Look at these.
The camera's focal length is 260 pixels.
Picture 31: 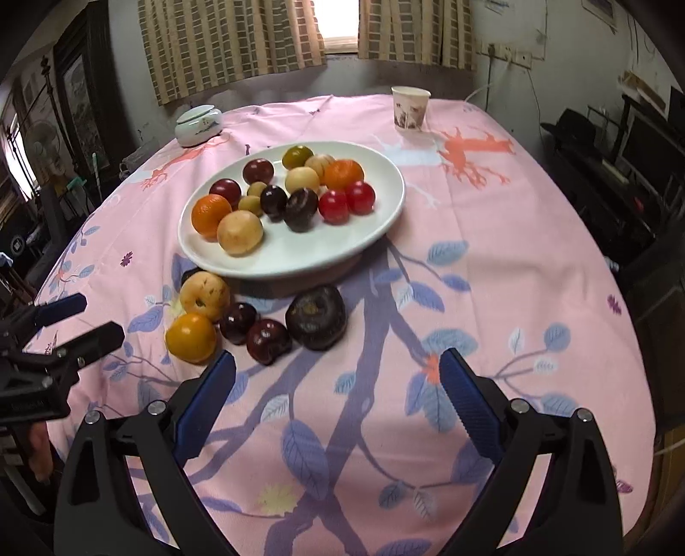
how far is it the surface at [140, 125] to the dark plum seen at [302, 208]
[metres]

1.740

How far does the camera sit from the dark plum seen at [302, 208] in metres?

0.242

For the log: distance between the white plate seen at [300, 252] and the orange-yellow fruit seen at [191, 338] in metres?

0.124

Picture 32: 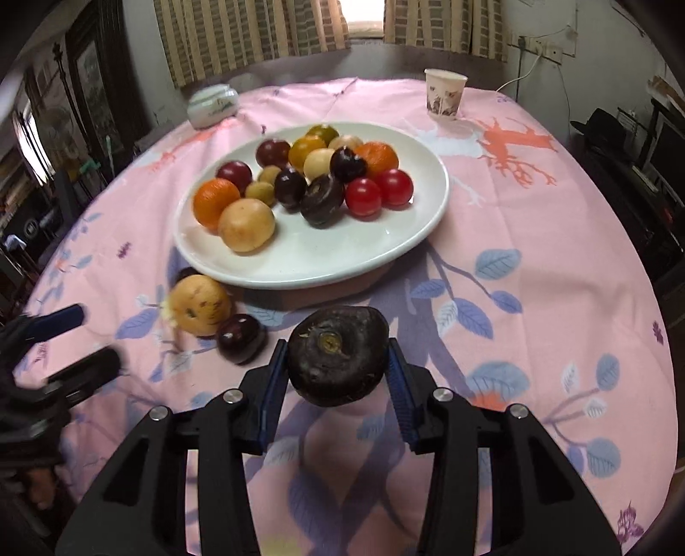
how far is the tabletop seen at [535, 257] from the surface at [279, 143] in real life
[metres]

0.273

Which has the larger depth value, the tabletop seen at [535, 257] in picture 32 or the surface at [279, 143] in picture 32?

surface at [279, 143] in picture 32

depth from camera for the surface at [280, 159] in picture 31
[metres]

0.344

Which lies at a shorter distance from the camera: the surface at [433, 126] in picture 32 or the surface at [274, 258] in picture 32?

surface at [274, 258] in picture 32

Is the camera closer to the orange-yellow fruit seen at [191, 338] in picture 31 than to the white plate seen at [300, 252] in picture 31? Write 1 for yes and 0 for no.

1

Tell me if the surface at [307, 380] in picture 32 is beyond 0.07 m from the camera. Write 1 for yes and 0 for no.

1

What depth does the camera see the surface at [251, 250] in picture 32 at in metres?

0.205

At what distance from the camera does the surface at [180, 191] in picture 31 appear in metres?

0.369

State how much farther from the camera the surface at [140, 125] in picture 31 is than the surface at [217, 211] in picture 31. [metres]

0.843

